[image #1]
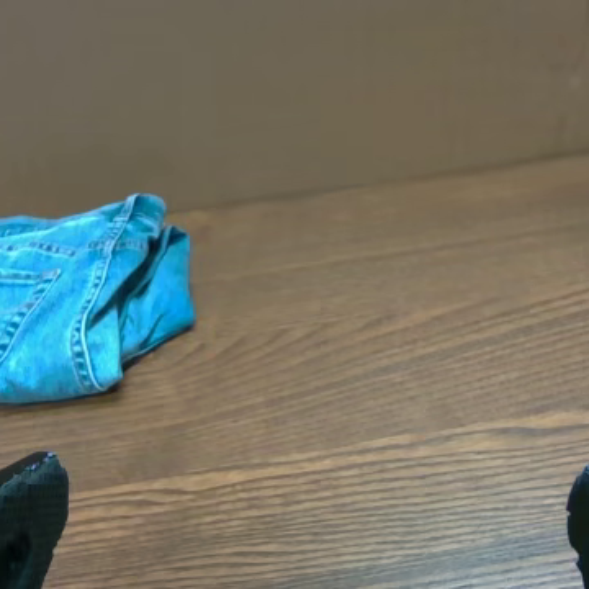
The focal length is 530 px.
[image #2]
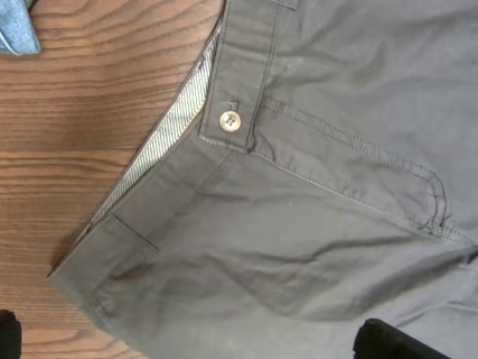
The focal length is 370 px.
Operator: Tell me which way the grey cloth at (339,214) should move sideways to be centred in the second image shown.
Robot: left
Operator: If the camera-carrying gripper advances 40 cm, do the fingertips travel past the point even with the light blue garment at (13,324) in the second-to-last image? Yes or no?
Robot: yes
